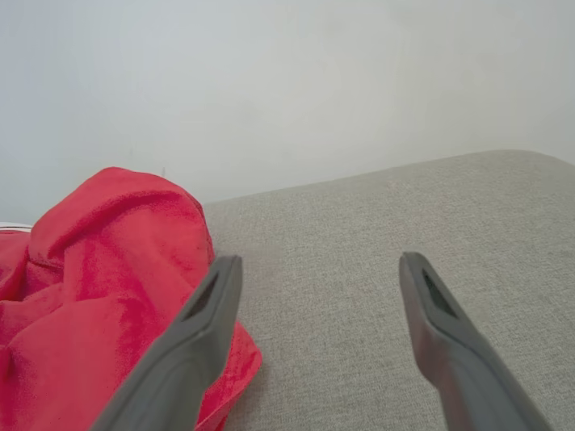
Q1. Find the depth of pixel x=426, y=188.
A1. That's 37.9 cm.

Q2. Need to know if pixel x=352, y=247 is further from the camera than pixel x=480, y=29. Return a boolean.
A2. False

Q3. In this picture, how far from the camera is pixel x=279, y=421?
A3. Close to 18.6 cm.

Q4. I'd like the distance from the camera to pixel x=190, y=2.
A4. It's about 52.1 cm away.

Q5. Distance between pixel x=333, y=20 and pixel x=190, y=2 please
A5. Best guess: 17.7 cm.

